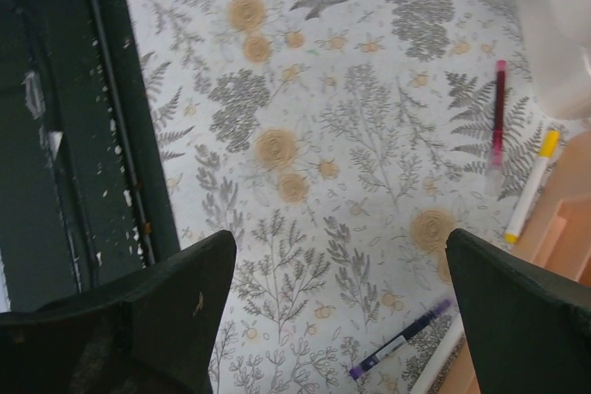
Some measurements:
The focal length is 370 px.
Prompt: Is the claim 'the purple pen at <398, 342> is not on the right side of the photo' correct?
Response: no

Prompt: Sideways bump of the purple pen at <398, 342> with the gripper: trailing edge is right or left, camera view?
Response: left

